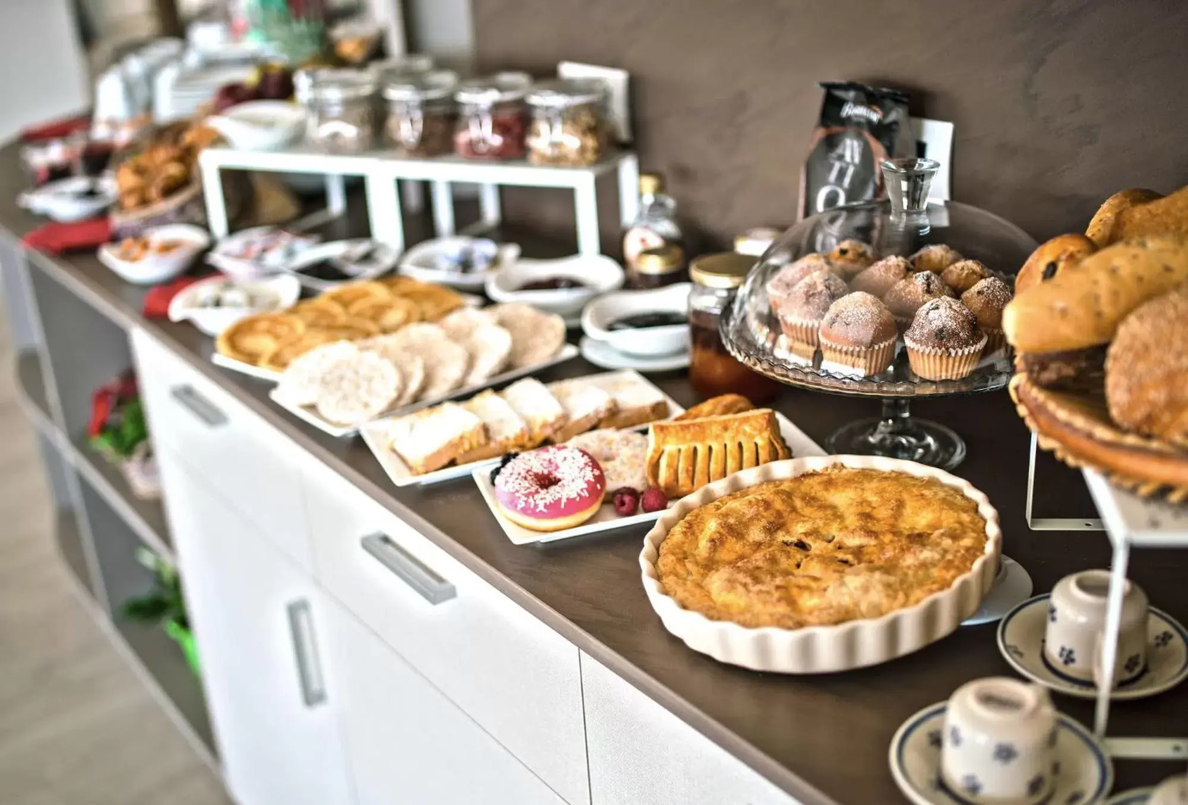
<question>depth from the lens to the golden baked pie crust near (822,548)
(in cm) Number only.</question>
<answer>148.2</answer>
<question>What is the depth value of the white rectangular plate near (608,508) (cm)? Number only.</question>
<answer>165.9</answer>
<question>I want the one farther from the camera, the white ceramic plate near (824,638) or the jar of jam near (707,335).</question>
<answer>jar of jam</answer>
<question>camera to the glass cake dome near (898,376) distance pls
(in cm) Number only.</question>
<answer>159.0</answer>
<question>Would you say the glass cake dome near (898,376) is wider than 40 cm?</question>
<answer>Nope.</answer>
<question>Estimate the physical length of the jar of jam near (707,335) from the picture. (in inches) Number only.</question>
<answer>5.4</answer>
